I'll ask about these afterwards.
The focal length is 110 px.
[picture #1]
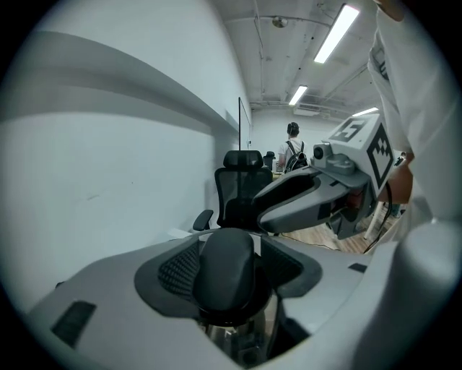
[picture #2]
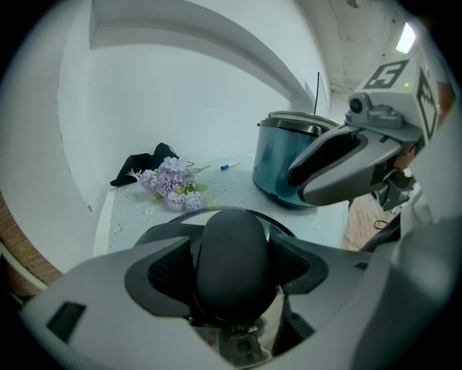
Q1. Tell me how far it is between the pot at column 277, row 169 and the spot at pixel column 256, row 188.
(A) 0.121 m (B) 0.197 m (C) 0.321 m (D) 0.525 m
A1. A

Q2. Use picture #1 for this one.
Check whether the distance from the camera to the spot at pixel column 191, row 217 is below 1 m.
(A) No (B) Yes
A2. B

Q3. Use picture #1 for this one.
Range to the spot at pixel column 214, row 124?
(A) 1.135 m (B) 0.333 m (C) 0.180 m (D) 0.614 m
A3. A

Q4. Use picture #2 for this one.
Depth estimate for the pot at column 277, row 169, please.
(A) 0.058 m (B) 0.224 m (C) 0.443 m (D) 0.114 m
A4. B

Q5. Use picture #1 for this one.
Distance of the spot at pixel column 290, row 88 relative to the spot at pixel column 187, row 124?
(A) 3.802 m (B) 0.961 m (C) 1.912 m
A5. A

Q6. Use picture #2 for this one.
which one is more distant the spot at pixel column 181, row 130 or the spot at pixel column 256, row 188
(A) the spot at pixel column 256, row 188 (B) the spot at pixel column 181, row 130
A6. B

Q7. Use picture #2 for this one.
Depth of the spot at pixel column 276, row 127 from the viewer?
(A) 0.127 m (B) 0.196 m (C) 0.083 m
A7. B

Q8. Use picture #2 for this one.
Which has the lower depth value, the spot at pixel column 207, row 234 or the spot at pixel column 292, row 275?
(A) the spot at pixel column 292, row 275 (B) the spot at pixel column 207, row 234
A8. A

